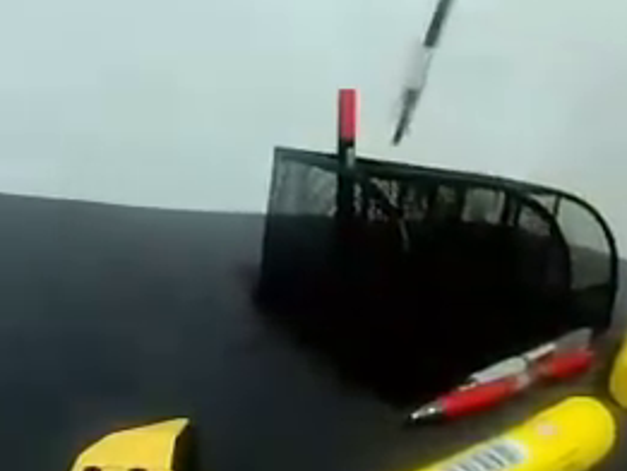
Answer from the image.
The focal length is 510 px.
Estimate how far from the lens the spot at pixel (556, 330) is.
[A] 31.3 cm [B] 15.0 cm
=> [A]
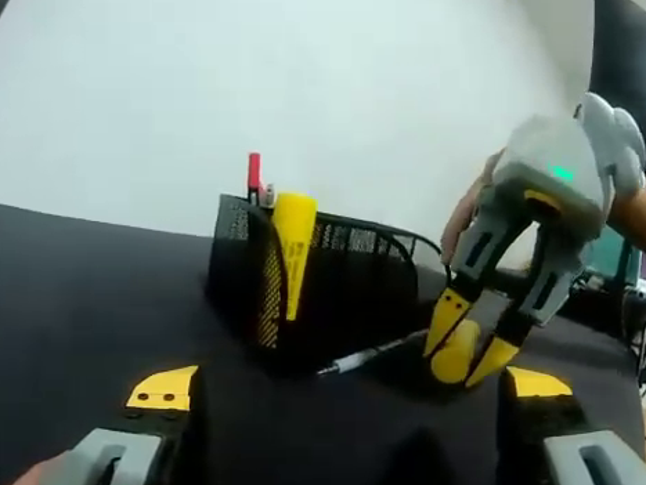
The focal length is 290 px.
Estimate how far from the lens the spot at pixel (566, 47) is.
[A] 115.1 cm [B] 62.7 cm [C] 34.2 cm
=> [A]
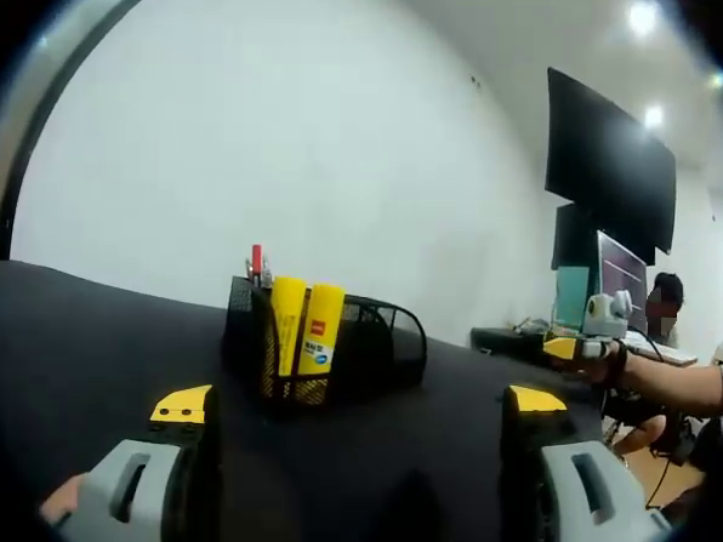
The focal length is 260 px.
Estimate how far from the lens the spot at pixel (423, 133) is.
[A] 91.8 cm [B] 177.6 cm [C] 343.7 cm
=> [A]
